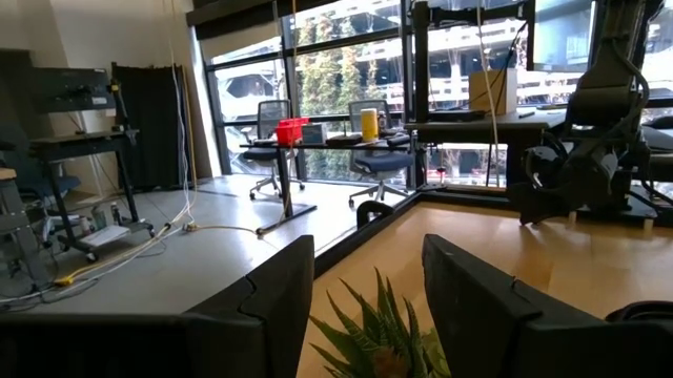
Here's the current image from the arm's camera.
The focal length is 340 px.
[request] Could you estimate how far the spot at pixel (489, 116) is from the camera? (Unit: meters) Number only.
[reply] 1.11
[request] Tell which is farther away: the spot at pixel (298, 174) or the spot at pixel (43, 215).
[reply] spot at pixel (298, 174)
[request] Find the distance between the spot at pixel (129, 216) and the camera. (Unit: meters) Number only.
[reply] 3.19
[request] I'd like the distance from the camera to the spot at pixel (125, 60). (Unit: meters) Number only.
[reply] 3.77
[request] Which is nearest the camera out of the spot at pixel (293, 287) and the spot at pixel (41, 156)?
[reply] spot at pixel (293, 287)
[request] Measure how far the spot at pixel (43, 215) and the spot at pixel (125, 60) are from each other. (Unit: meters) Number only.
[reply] 1.92
